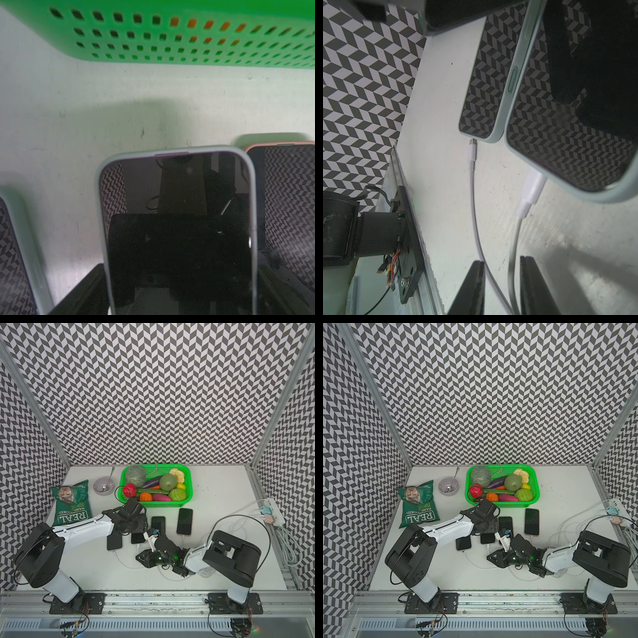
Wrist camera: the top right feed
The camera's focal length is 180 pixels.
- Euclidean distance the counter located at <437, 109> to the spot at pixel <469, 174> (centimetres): 15.9
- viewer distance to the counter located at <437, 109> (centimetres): 29.5
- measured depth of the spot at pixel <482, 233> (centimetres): 14.8
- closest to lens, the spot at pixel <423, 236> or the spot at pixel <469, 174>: spot at pixel <469, 174>
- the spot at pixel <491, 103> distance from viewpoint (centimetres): 15.9
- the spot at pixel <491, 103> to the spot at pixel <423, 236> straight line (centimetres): 18.3
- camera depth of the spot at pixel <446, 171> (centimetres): 22.4
